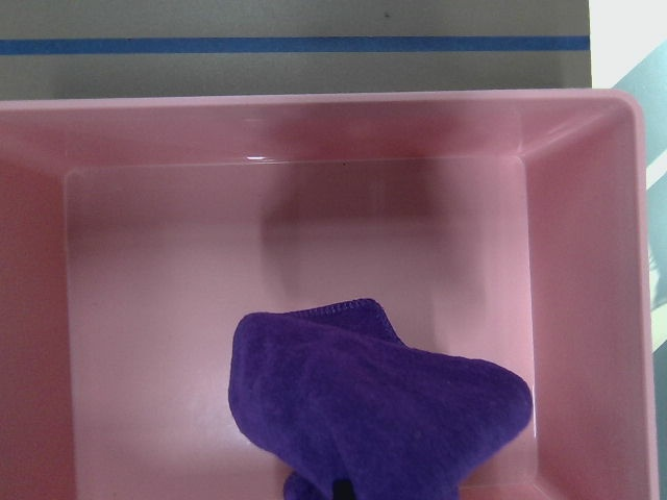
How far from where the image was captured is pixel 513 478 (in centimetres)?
32.6

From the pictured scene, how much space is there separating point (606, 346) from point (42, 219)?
0.327 meters

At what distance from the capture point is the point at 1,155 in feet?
0.822

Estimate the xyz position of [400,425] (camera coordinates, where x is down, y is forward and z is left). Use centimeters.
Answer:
(5.9, 16.1, -2.2)

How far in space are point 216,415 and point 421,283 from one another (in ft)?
0.523

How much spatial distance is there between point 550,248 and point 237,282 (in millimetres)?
202

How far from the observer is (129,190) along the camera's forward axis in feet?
1.019

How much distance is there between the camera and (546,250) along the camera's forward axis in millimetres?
310

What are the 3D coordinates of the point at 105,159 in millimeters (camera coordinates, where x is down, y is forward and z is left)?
(-54, 296, 141)

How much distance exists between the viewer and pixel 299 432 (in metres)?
0.178

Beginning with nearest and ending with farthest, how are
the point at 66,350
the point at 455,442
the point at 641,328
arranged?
the point at 455,442 < the point at 641,328 < the point at 66,350

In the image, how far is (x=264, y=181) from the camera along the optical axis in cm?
31.6

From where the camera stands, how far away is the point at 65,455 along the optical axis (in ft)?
0.979

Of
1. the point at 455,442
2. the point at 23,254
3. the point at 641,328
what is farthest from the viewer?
the point at 23,254

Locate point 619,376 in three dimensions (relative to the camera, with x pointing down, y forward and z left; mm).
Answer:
(66, 248, -147)

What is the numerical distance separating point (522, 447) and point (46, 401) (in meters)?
0.303

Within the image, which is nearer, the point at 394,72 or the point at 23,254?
the point at 23,254

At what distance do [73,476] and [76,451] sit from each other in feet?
0.049

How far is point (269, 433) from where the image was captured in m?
0.191

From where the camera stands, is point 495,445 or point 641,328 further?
point 641,328

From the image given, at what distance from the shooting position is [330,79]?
0.322 meters

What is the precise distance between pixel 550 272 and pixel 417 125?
0.133 m

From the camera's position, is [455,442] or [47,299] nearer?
[455,442]
